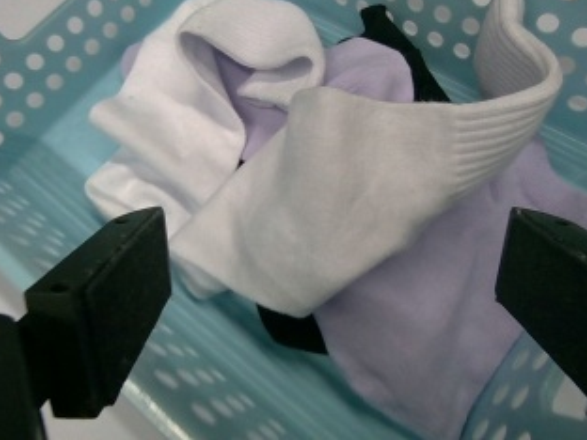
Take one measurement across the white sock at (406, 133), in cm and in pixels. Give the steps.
Actual size ≈ 17.1 cm
Endpoints: (186, 283), (541, 42)
Size in pixels = √((541 − 186)² + (283 − 42)²) = 429 px
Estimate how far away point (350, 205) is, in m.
0.135
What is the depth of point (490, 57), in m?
0.161
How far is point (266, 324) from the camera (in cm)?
16.6
